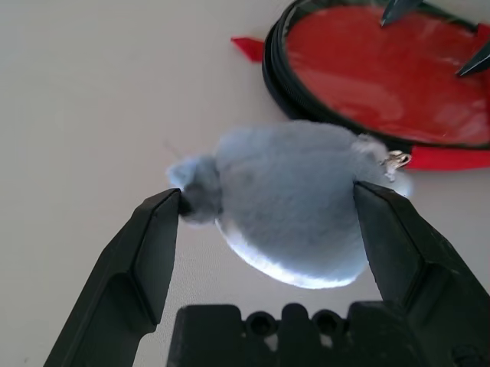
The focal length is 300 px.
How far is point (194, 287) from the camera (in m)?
0.159
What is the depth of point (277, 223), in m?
0.120
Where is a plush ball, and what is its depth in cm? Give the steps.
Position in the image: (274, 186)
Opposite edges: (243, 258), (322, 124)
Span in the image = √((322 − 243)² + (258 − 124)²) = 156 px
Actual span ≈ 6.8 cm
Distance = focal length × actual span ÷ span in the image = 300 × 6.8 ÷ 156 = 13.1 cm
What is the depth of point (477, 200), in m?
0.202
